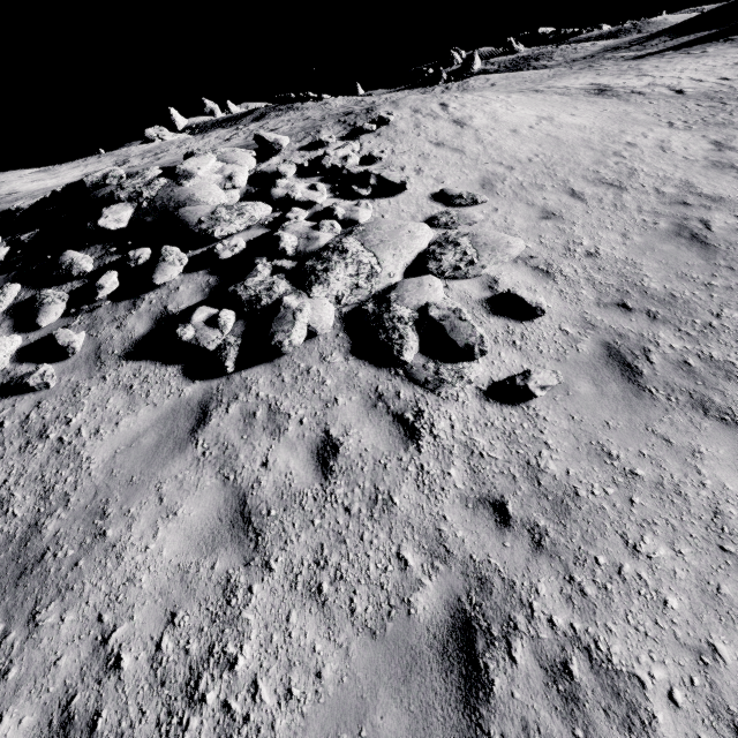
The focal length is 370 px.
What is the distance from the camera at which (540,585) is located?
132 inches

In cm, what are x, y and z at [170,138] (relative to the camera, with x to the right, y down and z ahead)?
(-1588, -1836, 2945)

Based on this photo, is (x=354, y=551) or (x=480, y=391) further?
(x=480, y=391)

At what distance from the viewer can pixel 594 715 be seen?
271cm

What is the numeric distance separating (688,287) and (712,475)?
3.60m

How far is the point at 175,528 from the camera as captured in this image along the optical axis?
407cm

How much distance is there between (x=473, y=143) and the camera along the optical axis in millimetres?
10891

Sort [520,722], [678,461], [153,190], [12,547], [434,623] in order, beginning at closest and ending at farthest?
[520,722]
[434,623]
[678,461]
[12,547]
[153,190]

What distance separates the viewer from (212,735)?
2.91 m

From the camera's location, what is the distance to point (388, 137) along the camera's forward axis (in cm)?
1155

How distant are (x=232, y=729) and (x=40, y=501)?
364 centimetres

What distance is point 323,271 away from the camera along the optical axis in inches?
248

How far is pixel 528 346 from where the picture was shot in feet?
17.9

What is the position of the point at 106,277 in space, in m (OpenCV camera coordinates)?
(-5.01, -1.75, 7.05)

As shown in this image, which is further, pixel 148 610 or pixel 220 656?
pixel 148 610

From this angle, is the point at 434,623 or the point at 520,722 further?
the point at 434,623

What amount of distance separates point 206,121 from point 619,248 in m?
60.3

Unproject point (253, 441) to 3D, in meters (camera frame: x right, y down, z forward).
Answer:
(-1.50, 0.93, 4.77)

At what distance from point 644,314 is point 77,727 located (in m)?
8.05

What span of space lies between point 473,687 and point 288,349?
171 inches

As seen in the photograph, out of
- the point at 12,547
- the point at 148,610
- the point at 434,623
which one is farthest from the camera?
the point at 12,547

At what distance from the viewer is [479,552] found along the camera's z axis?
142 inches

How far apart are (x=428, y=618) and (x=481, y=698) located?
2.08 ft
